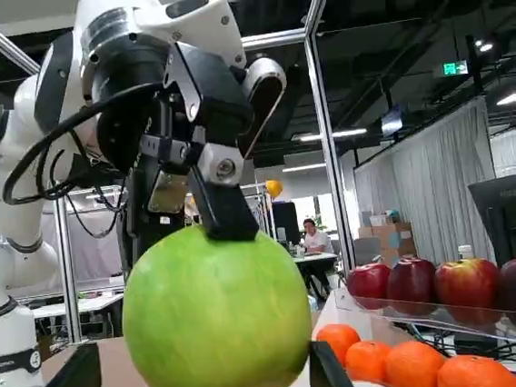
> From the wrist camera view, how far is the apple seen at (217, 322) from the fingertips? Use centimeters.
4.1
